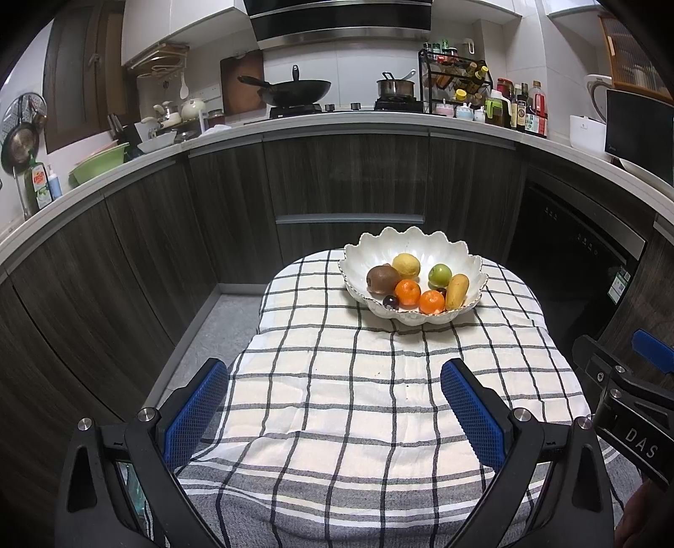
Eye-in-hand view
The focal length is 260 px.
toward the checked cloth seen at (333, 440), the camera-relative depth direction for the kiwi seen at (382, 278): closer
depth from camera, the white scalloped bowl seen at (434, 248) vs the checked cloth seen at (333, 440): farther
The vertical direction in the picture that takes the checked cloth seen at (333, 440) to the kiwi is up.
